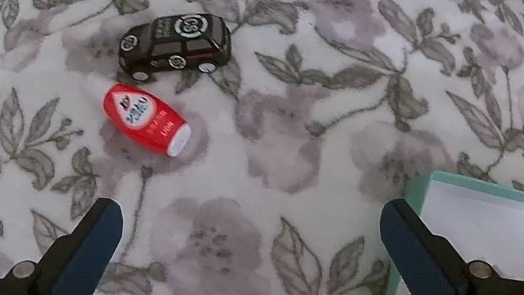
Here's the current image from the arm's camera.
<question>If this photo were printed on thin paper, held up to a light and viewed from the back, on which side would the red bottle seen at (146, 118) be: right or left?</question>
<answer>right</answer>
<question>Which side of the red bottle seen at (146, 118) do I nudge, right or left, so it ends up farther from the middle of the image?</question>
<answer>right</answer>
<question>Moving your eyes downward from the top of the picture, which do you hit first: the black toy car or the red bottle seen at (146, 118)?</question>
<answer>the black toy car</answer>
